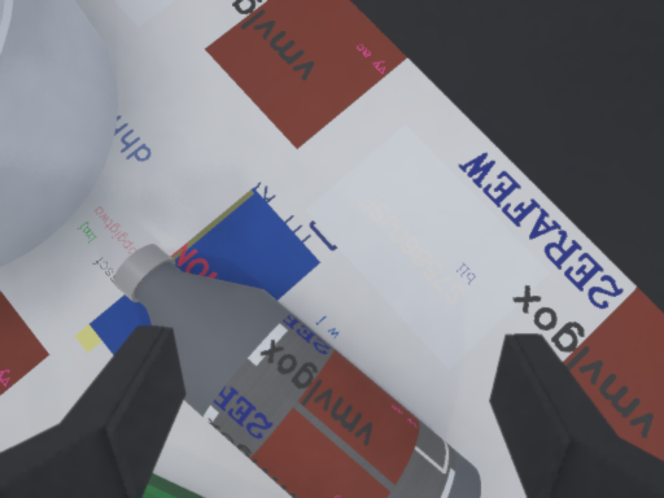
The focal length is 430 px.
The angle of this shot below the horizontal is 80 degrees.
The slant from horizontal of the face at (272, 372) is 16 degrees.
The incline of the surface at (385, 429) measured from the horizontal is 40 degrees.
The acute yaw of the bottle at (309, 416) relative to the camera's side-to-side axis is 39 degrees.
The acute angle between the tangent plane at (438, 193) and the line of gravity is 90 degrees.
